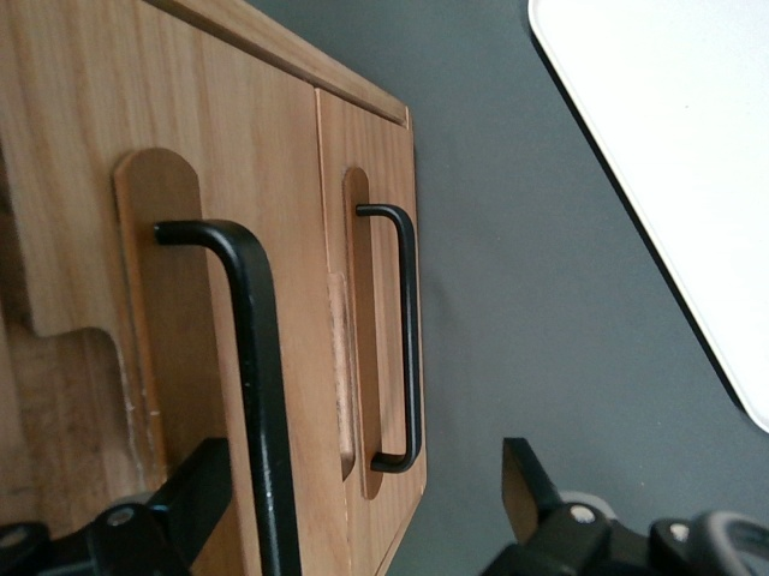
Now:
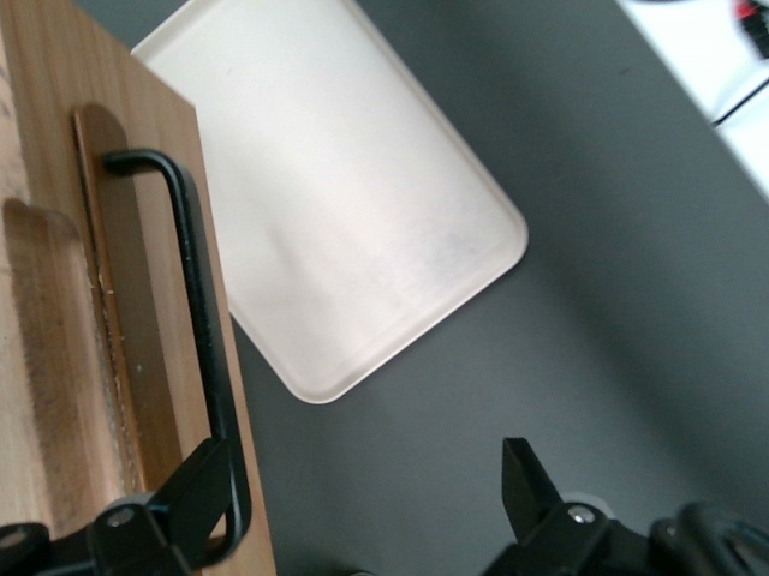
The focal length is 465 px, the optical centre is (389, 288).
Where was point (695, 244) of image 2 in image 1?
out of view
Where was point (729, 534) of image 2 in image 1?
on the gripper
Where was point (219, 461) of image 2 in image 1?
on the gripper
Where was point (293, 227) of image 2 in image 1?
out of view
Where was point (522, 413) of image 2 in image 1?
out of view
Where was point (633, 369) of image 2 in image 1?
out of view
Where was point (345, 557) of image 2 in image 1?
out of view
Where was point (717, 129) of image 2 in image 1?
out of view
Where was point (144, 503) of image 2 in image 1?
on the gripper
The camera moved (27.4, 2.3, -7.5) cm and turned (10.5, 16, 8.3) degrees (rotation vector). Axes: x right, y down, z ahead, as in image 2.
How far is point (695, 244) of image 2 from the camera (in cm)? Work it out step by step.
Match in image 1: out of view, so can't triangulate
Depth ~ 43.2 cm
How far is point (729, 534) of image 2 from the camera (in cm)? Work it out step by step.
Match in image 1: it moves with the camera, so can't triangulate
Depth ~ 8.8 cm
